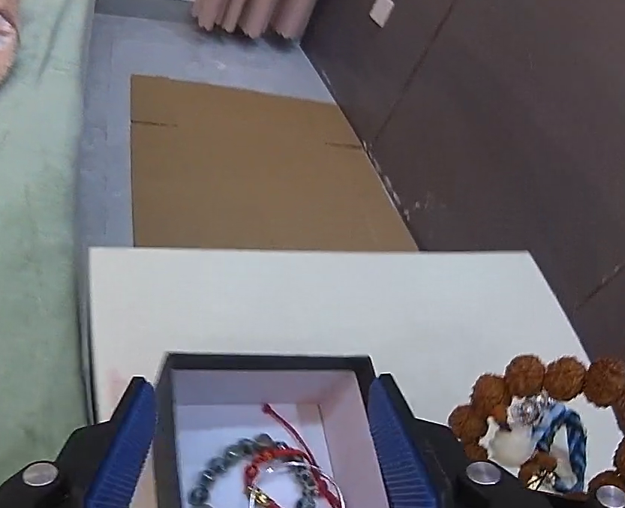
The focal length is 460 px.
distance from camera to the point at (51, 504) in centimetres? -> 6.2
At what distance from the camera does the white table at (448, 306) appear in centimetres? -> 37.9
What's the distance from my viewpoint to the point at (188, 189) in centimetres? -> 100.2
